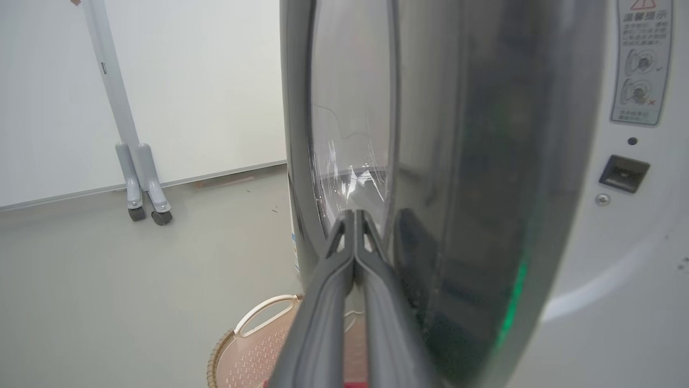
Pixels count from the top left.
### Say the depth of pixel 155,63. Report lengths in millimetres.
904

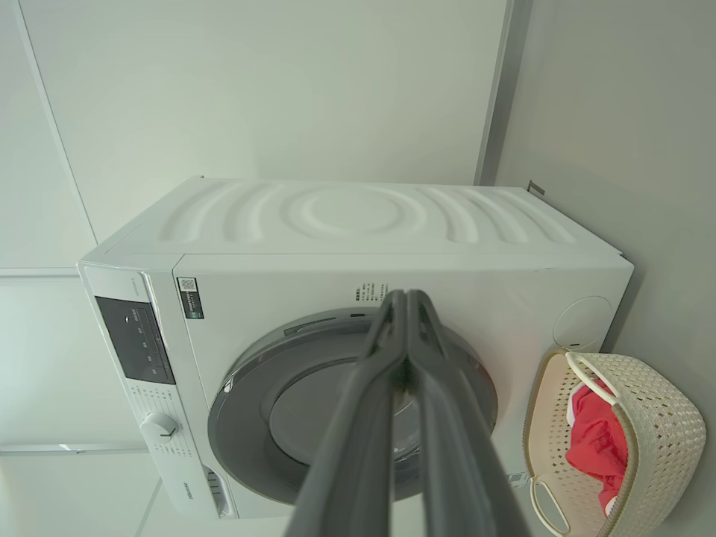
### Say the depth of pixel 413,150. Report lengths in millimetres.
1045

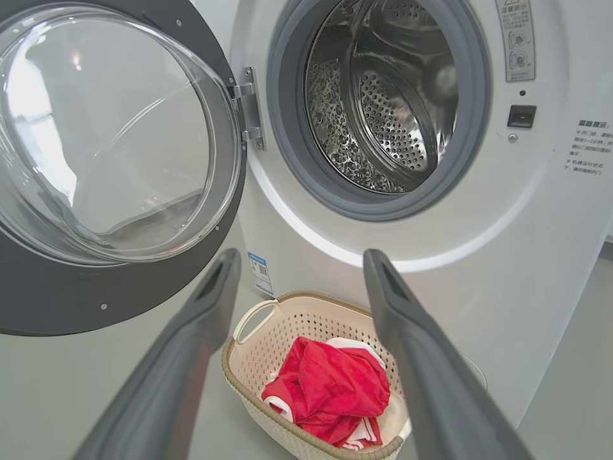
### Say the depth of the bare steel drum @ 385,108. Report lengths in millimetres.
438

